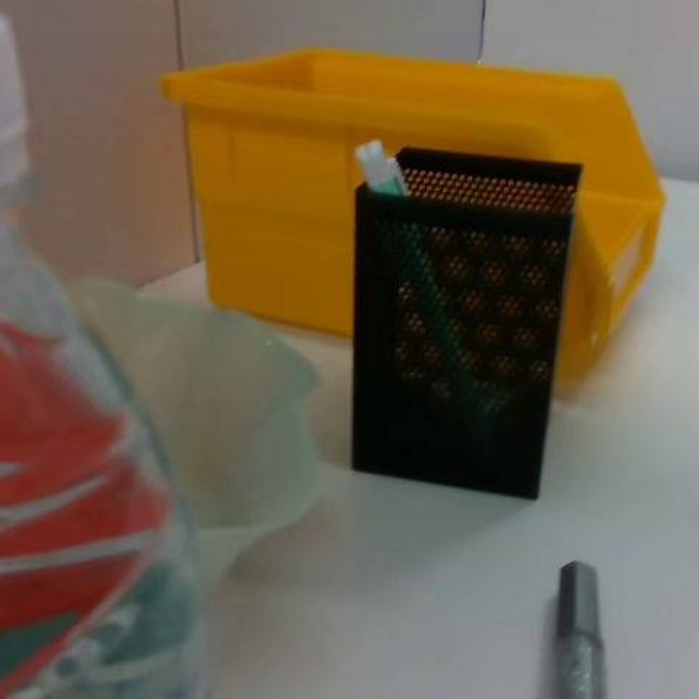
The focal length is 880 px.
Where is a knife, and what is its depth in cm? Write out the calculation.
Position in the image: (575, 641)
Opposite edges: (552, 629), (600, 629)
Size in the image = 600 - 552 = 48 px
True size ≈ 1.3 cm
Depth = focal length × true size / size in the image = 880 × 1.3 / 48 = 23.8 cm
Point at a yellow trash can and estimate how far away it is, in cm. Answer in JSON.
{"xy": [278, 190], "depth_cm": 41.8}
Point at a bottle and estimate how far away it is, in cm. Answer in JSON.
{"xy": [47, 482], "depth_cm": 10.0}
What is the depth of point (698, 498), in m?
0.333
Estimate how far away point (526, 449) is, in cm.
31.8
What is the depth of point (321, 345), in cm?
43.9
